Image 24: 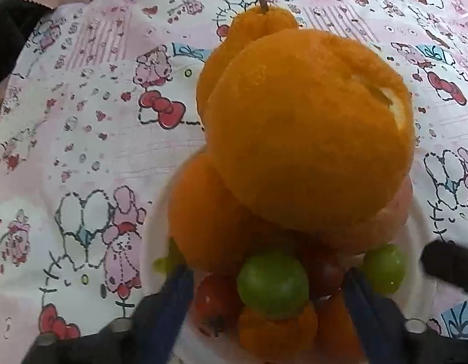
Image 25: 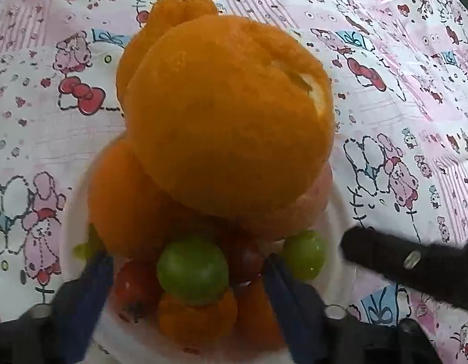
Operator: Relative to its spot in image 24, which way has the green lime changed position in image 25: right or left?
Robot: Left.
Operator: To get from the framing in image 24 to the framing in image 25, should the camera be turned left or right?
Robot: Right.
